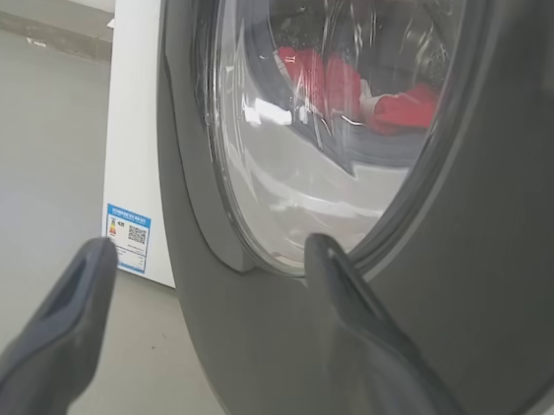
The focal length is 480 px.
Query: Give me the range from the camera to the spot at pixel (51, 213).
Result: About 76.4 centimeters.
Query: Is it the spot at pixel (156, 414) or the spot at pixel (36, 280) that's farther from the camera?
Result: The spot at pixel (36, 280).
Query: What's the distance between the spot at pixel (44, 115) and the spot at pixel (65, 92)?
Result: About 10.7 centimeters.
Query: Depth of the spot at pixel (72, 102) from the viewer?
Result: About 100.6 centimeters.
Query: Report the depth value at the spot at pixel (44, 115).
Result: About 94.8 centimeters.
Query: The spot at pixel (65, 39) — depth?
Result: About 113.9 centimeters.
